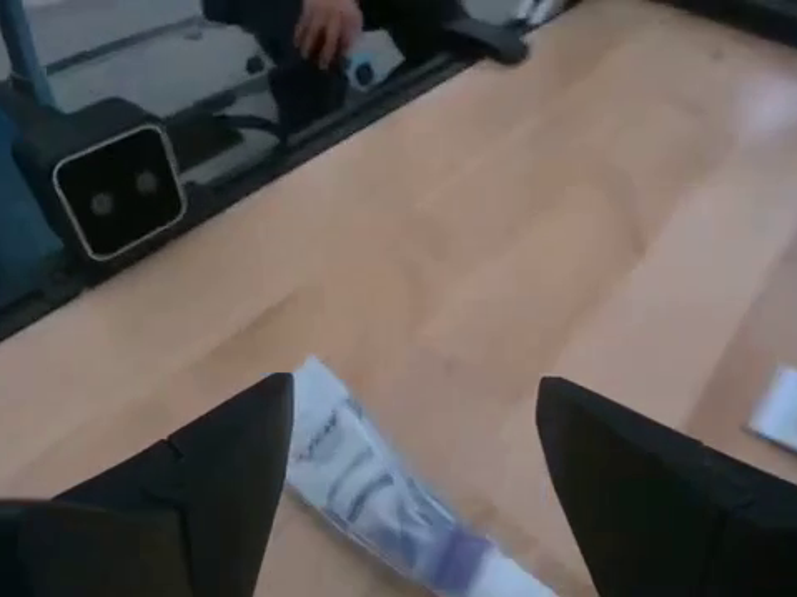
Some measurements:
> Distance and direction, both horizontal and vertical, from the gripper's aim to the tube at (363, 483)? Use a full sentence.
To aim the arm at the tube at (363, 483), jog it 1.4 centimetres left and 4.1 centimetres down.
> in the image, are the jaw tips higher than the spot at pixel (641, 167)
No.
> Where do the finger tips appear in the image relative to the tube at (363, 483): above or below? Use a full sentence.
In the image, the finger tips are above the tube at (363, 483).
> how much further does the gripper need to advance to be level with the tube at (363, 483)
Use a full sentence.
The along-axis distance from the fingertips to the tube at (363, 483) works out to 2.4 centimetres.
